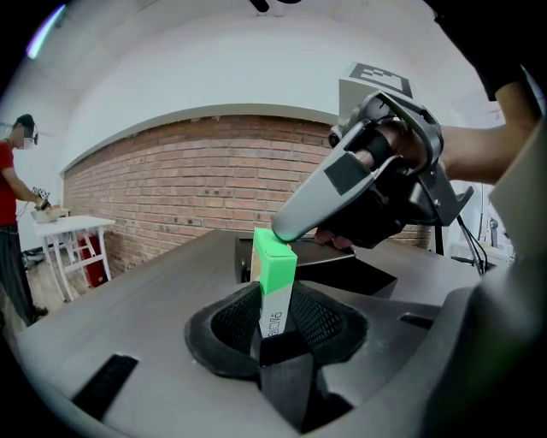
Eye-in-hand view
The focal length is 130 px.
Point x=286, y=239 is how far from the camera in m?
0.100

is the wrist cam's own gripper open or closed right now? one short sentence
It's partly closed, with its jaws pinched around an object.

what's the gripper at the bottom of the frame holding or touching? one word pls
Box

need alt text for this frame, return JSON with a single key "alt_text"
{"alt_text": "Fisheye view over a grey table with a green and white box between black gripper fingers, a second hand-held gripper reaching in from the right, and a brick wall behind."}

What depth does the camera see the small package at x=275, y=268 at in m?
0.069

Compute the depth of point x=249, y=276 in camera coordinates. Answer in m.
0.167

